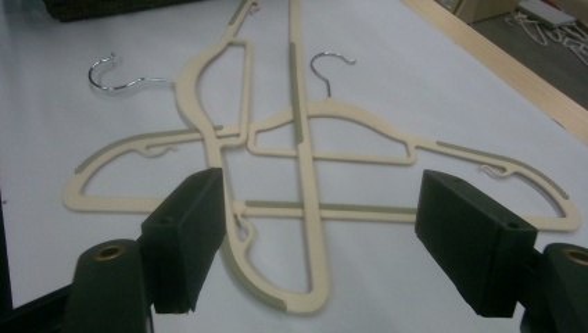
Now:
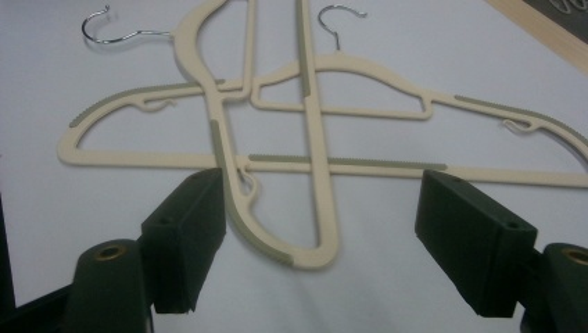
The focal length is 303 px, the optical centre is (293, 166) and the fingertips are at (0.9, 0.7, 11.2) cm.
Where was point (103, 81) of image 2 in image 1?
[107, 127]
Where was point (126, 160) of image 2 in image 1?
[129, 206]
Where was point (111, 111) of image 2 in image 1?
[114, 157]
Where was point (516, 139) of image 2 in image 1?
[494, 183]
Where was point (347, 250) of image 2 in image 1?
[338, 296]
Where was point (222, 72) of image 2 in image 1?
[220, 118]
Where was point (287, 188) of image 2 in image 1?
[281, 233]
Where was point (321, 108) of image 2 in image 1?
[313, 154]
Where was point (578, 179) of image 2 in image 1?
[550, 223]
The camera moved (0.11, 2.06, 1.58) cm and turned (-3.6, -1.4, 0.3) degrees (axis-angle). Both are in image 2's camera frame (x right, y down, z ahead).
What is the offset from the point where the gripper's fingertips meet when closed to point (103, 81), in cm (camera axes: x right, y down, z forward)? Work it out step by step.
Same point in image 1: (107, 127)
Lens distortion: small
With the camera's turn undone = (107, 127) rotated by (3.6, 1.4, -0.3) degrees = (115, 109)
Disparity in y = 109 − 81 = 28 px
Pixels from centre = 109 − 166 = -57 px
Depth = (focal length × move down − pixels from centre × move ahead) / disparity = (303 × 2.06 − (-57) × 1.58) / 28 = (624.18 − (-90.06)) / 28 = 714.24 / 28 = 25.5 cm
Right of the camera ≈ -16.2 cm
Down from the camera ≈ -7.3 cm
From the fingertips = (right, down, depth) − fingertips = (-16.2, -7.3, 25.5) − (0.9, 0.7, 11.2) = (-17.1, -8.0, 14.3) cm
Between the fingers? no
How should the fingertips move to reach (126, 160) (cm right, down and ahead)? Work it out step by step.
Same point in image 1: (129, 206)
Lens distortion: small
With the camera's turn undone = (129, 206) rotated by (3.6, 1.4, -0.3) degrees = (140, 187)
Disparity in y = 187 − 160 = 27 px
Pixels from centre = 187 − 166 = 21 px
Depth = (focal length × move down − pixels from centre × move ahead) / disparity = (303 × 2.06 − 21 × 1.58) / 27 = (624.18 − 33.18) / 27 = 591 / 27 = 21.9 cm
Right of the camera = (x − centre x) × depth / focal length = (126 − 293) × 21.9 / 303 = -12.1 cm
Down from the camera = (y − centre y) × depth / focal length = (160 − 166) × 21.9 / 303 = -0.4 cm
From the fingertips = (right, down, depth) − fingertips = (-12.1, -0.4, 21.9) − (0.9, 0.7, 11.2) = (-13.0, -1.1, 10.7) cm
Between the fingers? no
